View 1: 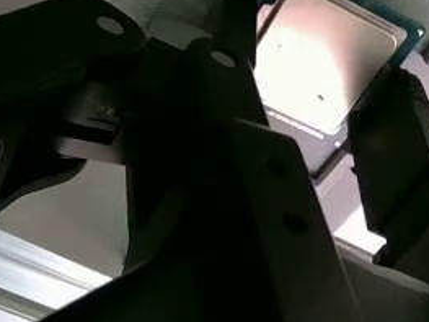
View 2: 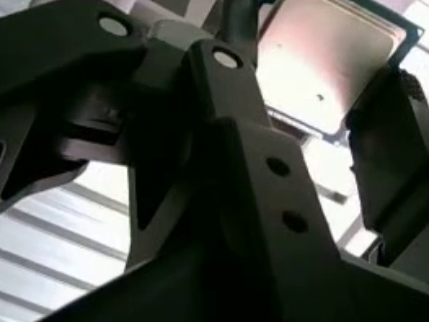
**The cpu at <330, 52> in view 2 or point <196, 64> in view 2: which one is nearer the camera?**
point <196, 64> in view 2

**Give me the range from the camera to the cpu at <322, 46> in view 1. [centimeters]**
14.3

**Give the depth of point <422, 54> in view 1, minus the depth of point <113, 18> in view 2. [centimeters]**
3.6

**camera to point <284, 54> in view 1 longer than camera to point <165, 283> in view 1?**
Yes

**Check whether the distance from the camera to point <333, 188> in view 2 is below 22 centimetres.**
No

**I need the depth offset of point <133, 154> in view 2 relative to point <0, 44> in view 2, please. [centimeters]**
2.1

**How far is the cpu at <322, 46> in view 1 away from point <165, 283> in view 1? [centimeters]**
8.4

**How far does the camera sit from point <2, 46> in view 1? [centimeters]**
9.5

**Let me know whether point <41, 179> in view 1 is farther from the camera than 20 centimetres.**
No

